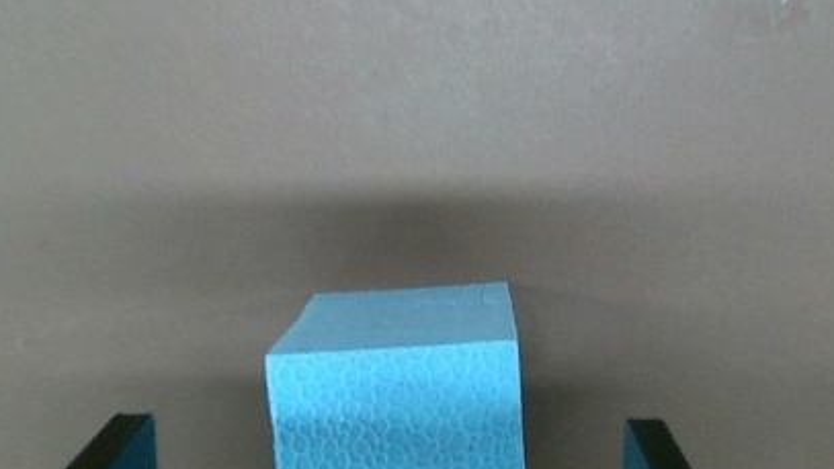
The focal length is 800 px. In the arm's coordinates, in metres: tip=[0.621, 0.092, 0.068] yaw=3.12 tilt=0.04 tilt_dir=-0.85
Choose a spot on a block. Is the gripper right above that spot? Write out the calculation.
Block: at (398, 463)
Spot straight below the gripper: (402, 390)
Error right in the picture ≈ -0.002 m
Error up in the picture ≈ -0.018 m
Picture right, in the arm's axes = (cos(yaw), sin(yaw)) = (cos(3.12), sin(3.12)) = (-1.000, 0.022)
Picture up, in the arm's axes = (-sin(yaw), cos(yaw)) = (-0.022, -1.000)
Move = error right · picture right + error up · picture up = -0.002 · (-1.000, 0.022) + (-0.018) · (-0.022, -1.000) = (0.002, 0.018) m
Goal = tip + move = (0.621, 0.092) + (0.002, 0.018) = (0.623, 0.110) m
Distance to move = √(0.002² + 0.018²) = 0.018 m
Lined up (within 0.02 m)? 0.018 < 0.02, so yes
